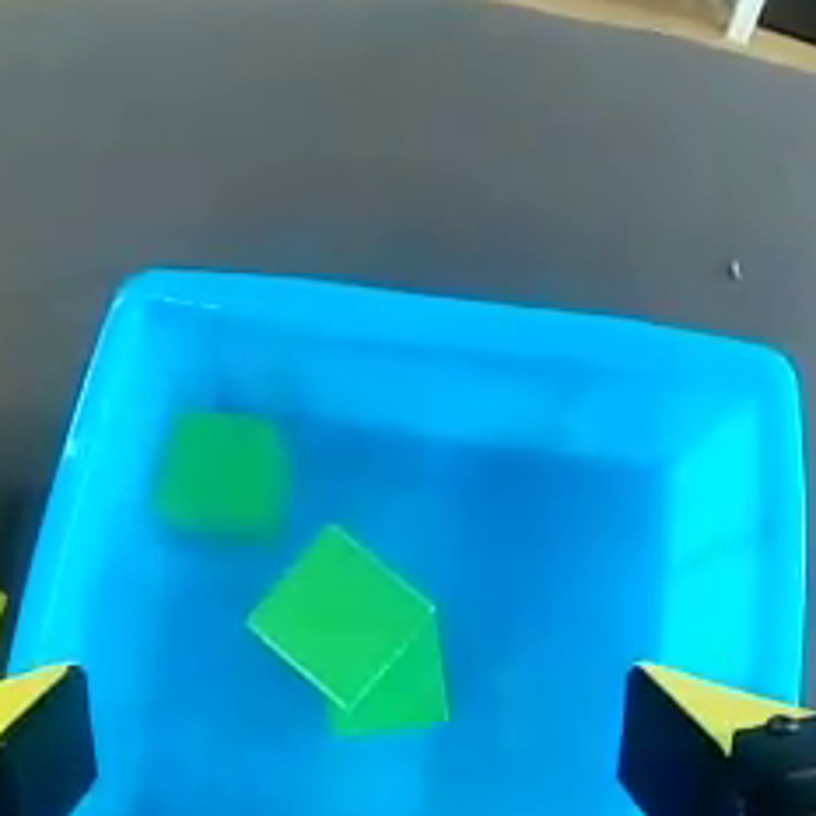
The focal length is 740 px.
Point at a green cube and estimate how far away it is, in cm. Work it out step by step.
Location: (341, 618)
Endpoints: (320, 688), (414, 593)
Size in pixels = sqrt((414 - 320)**2 + (688 - 593)**2) = 134 px
Physical size ~ 2.7 cm
Depth = focal length * physical size / size in pixels = 740 * 2.7 / 134 = 14.9 cm
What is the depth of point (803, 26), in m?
1.205
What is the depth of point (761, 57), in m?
0.288
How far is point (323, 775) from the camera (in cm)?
19.2
